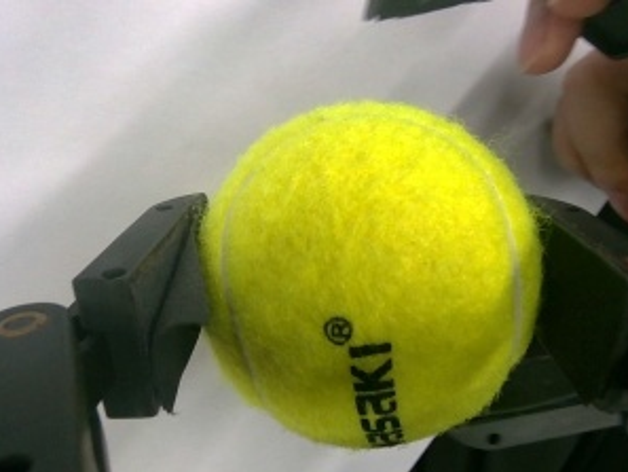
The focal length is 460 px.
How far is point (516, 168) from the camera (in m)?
0.198
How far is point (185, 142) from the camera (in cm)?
14.4
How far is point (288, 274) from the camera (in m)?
0.064
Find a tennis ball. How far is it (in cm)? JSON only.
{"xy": [371, 248], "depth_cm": 6.3}
